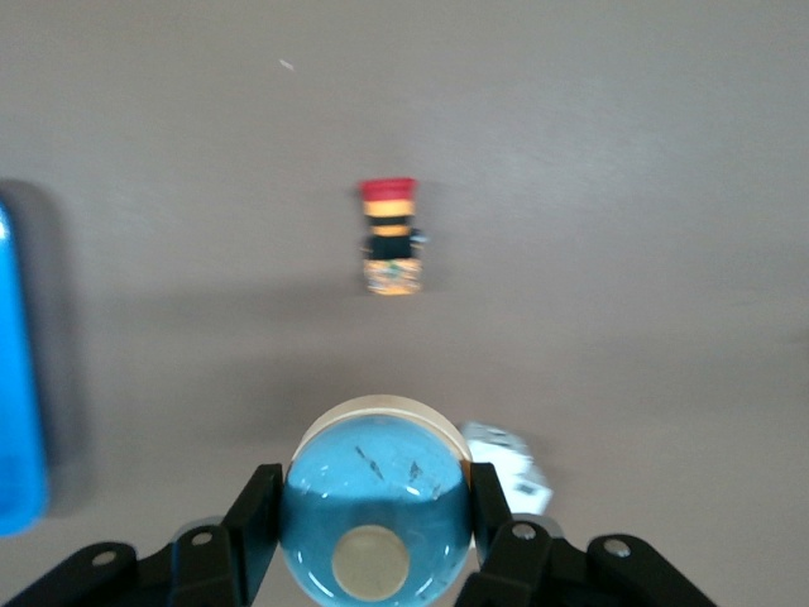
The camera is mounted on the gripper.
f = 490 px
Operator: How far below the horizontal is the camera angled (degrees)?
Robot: 81 degrees.
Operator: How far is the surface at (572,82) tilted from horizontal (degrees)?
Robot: 0 degrees.
